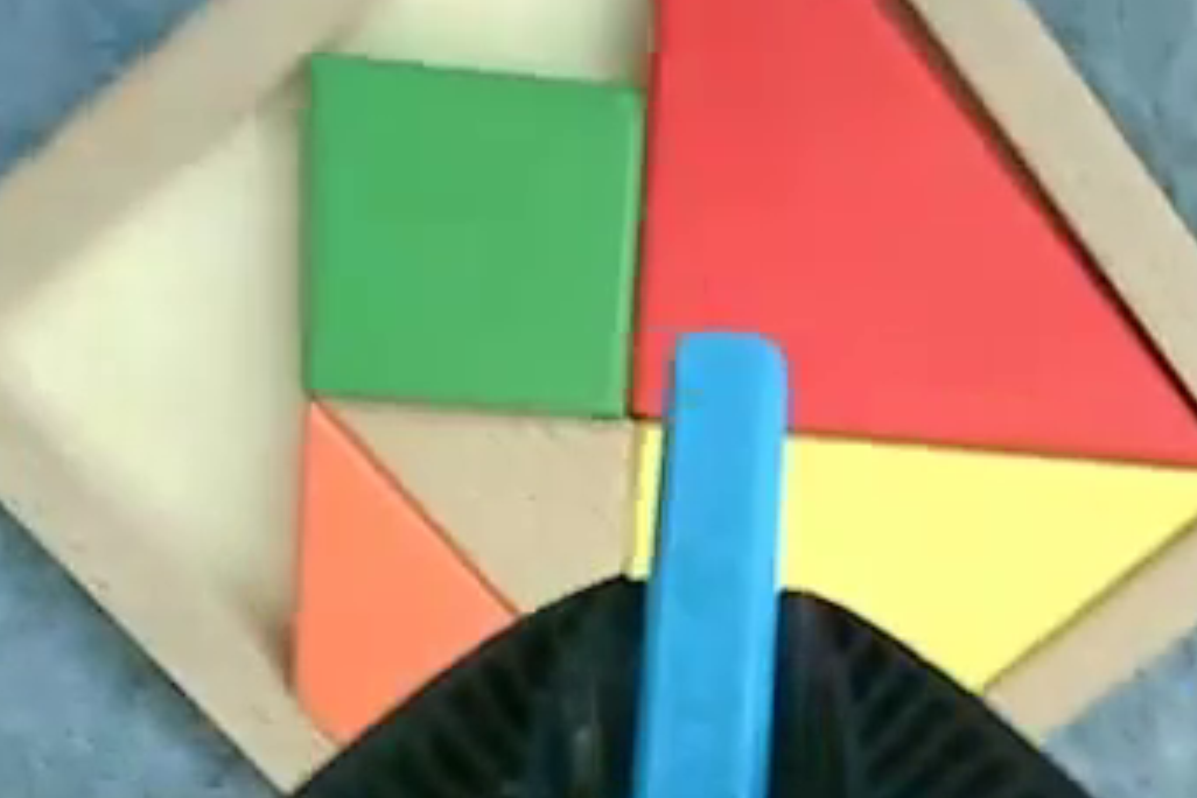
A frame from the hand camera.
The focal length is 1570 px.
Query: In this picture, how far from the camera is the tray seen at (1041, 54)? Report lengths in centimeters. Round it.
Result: 17 cm
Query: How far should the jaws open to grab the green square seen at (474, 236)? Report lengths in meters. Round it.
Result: 0.04 m
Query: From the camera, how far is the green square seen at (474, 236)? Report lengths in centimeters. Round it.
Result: 17 cm
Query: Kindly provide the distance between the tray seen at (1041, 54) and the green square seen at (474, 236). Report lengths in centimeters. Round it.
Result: 6 cm
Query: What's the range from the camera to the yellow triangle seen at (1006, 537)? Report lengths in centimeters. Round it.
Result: 18 cm
